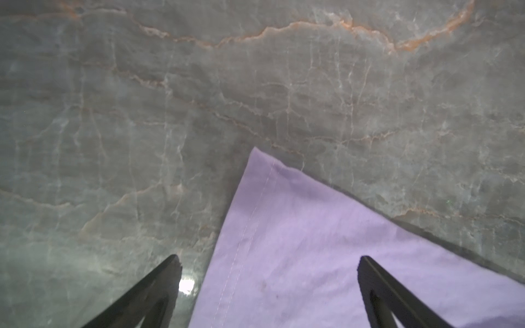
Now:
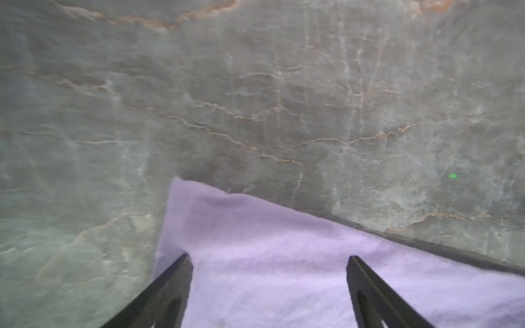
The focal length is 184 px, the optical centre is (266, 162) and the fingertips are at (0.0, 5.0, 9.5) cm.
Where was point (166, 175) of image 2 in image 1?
[198, 154]
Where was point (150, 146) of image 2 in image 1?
[189, 130]
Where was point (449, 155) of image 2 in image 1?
[423, 159]
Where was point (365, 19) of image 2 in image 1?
[354, 52]
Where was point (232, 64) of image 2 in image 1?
[256, 75]
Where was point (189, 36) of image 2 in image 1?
[227, 53]
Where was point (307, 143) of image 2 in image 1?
[309, 139]
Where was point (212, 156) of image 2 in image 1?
[235, 142]
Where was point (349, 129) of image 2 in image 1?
[342, 131]
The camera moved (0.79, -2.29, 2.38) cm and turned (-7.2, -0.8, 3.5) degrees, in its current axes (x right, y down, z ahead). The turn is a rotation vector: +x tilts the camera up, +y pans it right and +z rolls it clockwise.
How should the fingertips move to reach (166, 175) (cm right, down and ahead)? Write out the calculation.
Same point in image 1: (198, 154)
Lens distortion: small
With the camera's turn undone = (198, 154) rotated by (7.2, 0.8, -3.5) degrees = (199, 135)
Disparity in y = 135 − 175 = -40 px
Pixels from centre = 135 − 162 = -27 px
Depth = (focal length × move down − pixels from centre × move ahead) / disparity = (184 × (-2.29) − (-27) × 2.38) / (-40) = (-421.36 − (-64.26)) / (-40) = -357.1 / (-40) = 8.9 cm
Right of the camera = (x − centre x) × depth / focal length = (166 − 266) × 8.9 / 184 = -4.8 cm
Down from the camera = (y − centre y) × depth / focal length = (175 − 162) × 8.9 / 184 = 0.6 cm
Offset = (right, down, depth) − fingertips = (-4.8, 0.6, 8.9) − (0.0, 5.0, 9.5) = (-4.8, -4.4, -0.6) cm
Would the fingertips close on that exact spot? no
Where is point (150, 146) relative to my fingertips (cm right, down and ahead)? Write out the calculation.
Same point in image 1: (189, 130)
Lens distortion: small
With the camera's turn undone = (189, 130) rotated by (7.2, 0.8, -3.5) degrees = (187, 111)
Disparity in x = 187 − 150 = 37 px
Pixels from centre = 187 − 266 = -79 px
Depth = (focal length × move right − pixels from centre × move ahead) / disparity = (184 × 0.79 − (-79) × 2.38) / 37 = (145.36 − (-188.02)) / 37 = 333.38 / 37 = 9.0 cm
Right of the camera = (x − centre x) × depth / focal length = (150 − 266) × 9.0 / 184 = -5.7 cm
Down from the camera = (y − centre y) × depth / focal length = (146 − 162) × 9.0 / 184 = -0.8 cm
Offset = (right, down, depth) − fingertips = (-5.7, -0.8, 9.0) − (0.0, 5.0, 9.5) = (-5.7, -5.8, -0.5) cm
Would the fingertips close on that exact spot? no
